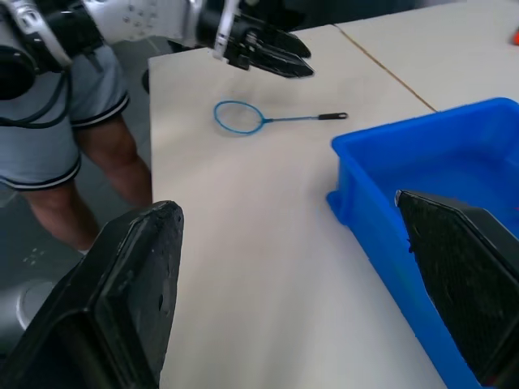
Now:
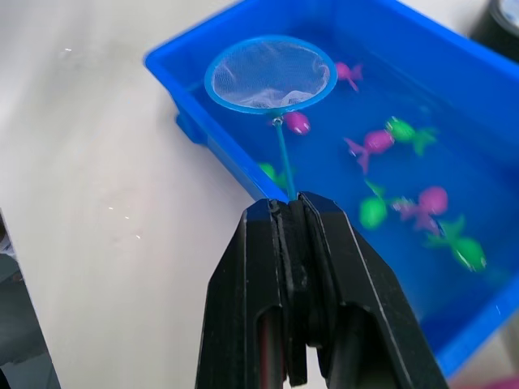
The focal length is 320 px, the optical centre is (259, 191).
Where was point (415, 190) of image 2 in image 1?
out of view
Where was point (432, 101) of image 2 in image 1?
out of view
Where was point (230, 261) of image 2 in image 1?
on the gripper
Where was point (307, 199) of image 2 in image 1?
on the gripper
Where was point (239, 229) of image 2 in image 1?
on the gripper
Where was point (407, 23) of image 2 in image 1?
out of view
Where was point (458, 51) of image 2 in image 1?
out of view
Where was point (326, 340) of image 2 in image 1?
on the gripper
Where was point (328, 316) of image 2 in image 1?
on the gripper
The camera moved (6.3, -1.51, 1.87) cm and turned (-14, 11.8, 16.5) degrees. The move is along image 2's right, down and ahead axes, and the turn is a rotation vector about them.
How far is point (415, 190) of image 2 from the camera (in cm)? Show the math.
Match in image 1: out of view, so can't triangulate
Estimated depth ≈ 24.4 cm
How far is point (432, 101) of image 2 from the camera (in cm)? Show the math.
Match in image 1: out of view, so can't triangulate
Estimated depth ≈ 27.3 cm
